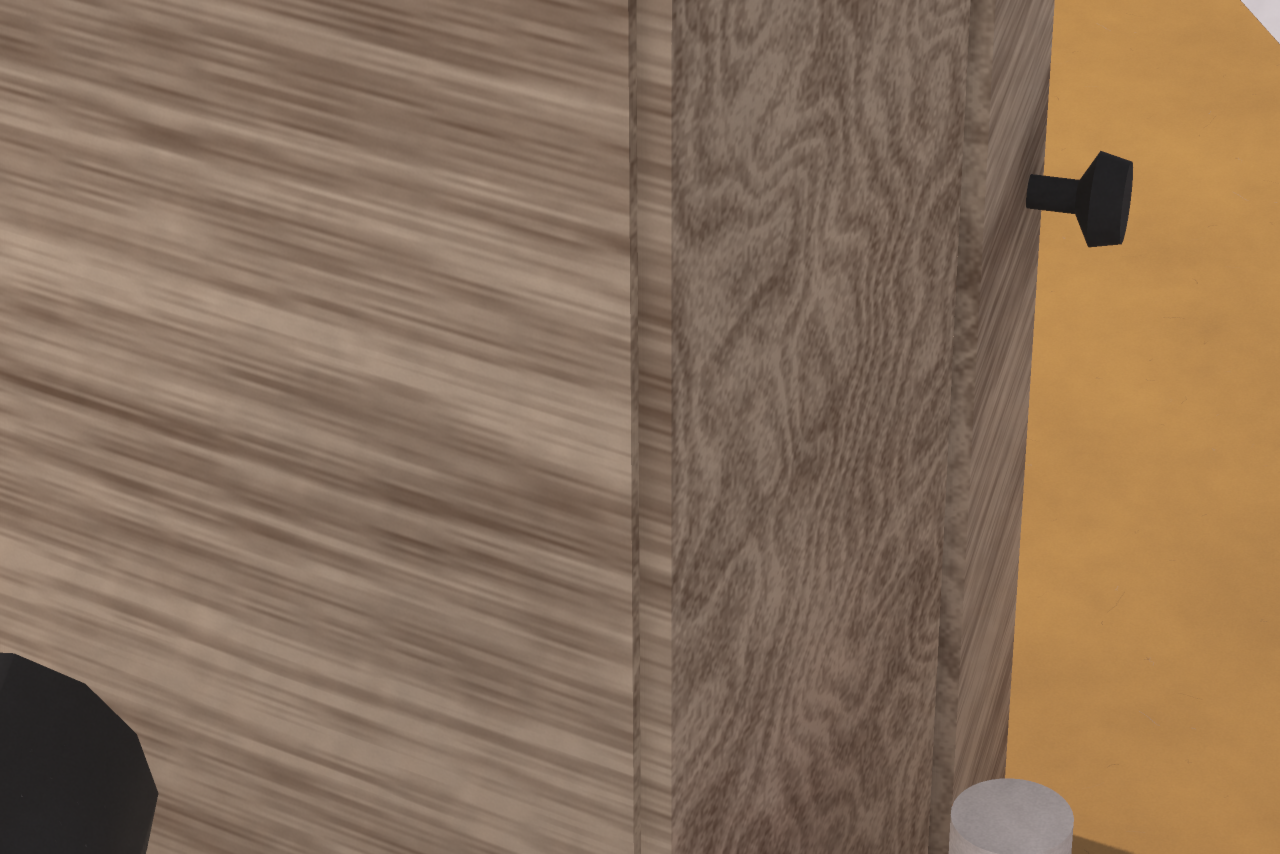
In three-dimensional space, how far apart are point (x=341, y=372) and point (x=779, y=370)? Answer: 105 millimeters.
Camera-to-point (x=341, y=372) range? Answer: 849 millimeters.
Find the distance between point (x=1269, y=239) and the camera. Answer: 1502 millimeters.
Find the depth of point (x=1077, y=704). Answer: 1228 millimeters.
